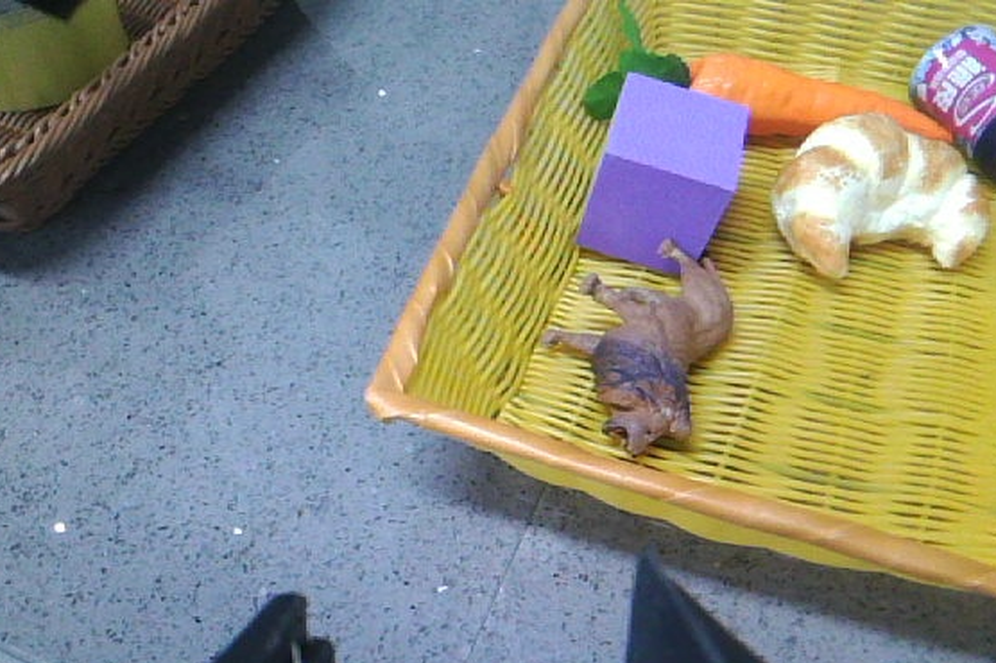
Input: Would the purple box at pixel column 667, row 178 be right of centre in a horizontally flipped copy of this image? Format: JSON
Output: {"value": "no"}
Input: Nudging the yellow basket at pixel column 866, row 411 so it sits nearer the image's vertical centre line means moving it which way, right or left? Format: JSON
Output: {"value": "left"}
Input: Turning the picture 90 degrees anticlockwise into portrait, which half would hold the yellow basket at pixel column 866, row 411, the bottom or top? Format: JSON
Output: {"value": "top"}
